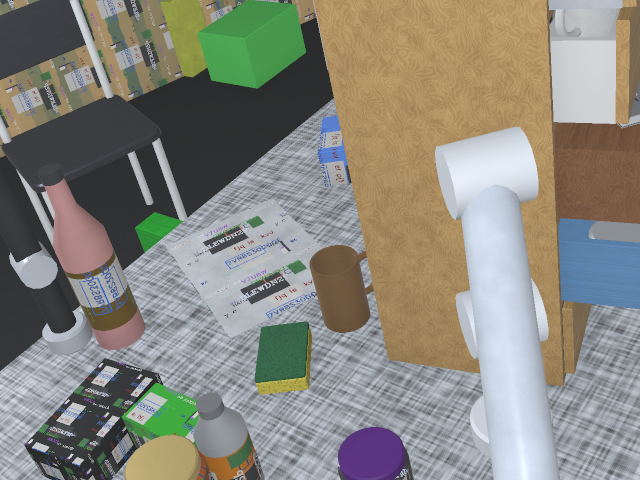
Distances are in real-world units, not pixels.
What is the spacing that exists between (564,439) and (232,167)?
8.313 feet

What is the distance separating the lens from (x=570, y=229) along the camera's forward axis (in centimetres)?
112.2

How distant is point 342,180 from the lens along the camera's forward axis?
5.099ft

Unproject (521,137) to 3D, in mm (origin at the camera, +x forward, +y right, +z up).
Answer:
(807, 186, 95)

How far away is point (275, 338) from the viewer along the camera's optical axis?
1221 millimetres

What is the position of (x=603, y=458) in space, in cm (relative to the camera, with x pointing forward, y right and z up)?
(99.3, 32.3, -24.9)

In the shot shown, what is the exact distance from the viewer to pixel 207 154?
354.7cm

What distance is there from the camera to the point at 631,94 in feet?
2.802

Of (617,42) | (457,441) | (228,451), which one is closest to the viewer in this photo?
(617,42)

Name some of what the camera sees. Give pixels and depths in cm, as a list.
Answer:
- bottle (92, 267): 122.6 cm
- sponge (284, 358): 118.5 cm

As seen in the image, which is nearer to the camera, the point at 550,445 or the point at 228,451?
the point at 550,445

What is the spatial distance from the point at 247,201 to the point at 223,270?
0.645ft

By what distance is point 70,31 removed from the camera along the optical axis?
9.485ft

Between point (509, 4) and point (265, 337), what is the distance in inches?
23.76

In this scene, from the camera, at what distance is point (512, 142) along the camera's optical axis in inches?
31.69

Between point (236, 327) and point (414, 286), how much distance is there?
33.5 centimetres

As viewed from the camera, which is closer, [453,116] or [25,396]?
[453,116]

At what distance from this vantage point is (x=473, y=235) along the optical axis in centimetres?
79.9
